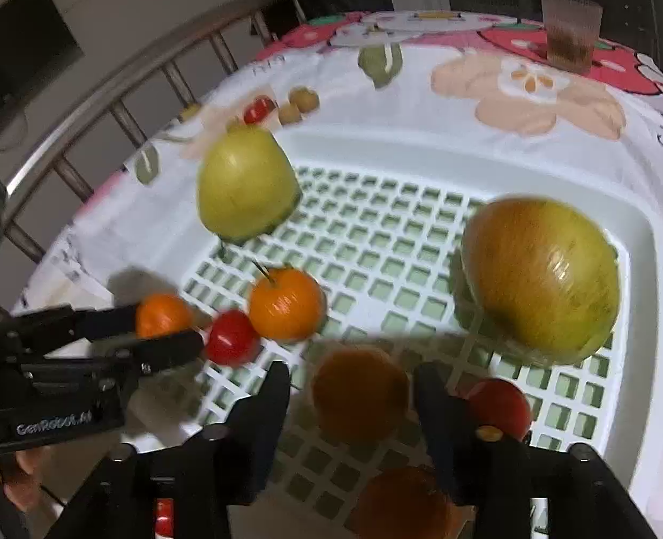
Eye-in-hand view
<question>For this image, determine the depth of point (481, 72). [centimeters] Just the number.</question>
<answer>29.1</answer>
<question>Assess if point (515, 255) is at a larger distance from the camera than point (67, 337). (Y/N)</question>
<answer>N</answer>
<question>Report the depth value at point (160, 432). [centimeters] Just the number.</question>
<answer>14.9</answer>
